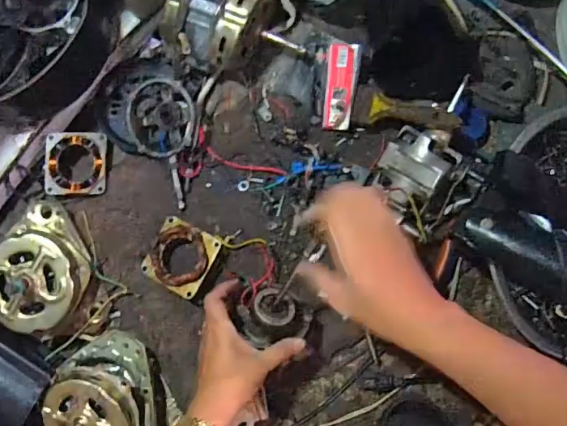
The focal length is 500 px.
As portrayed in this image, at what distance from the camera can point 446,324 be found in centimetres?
36.1

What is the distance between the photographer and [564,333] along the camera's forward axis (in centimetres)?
52.3

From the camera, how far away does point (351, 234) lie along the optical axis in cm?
38.0

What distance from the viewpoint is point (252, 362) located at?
18.12 inches

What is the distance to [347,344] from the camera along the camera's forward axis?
1.905ft

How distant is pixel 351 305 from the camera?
0.378 metres

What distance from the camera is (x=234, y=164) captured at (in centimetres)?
60.4
